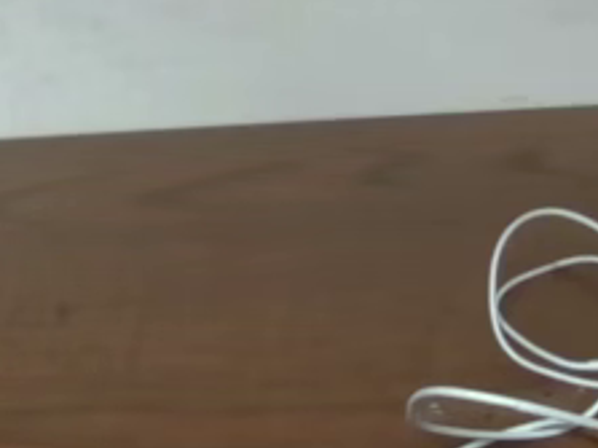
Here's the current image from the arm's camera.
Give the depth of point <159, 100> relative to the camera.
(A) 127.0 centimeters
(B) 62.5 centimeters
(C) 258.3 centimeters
(B) 62.5 centimeters
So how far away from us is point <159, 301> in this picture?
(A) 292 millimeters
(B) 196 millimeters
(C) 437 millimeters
(C) 437 millimeters
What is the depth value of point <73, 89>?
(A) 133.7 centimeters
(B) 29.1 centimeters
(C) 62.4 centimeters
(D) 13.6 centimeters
(C) 62.4 centimeters
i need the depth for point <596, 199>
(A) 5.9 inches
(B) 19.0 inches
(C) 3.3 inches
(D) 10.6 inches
(B) 19.0 inches
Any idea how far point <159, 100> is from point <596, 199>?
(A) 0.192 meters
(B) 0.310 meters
(B) 0.310 meters
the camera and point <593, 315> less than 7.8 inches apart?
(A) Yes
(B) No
(B) No
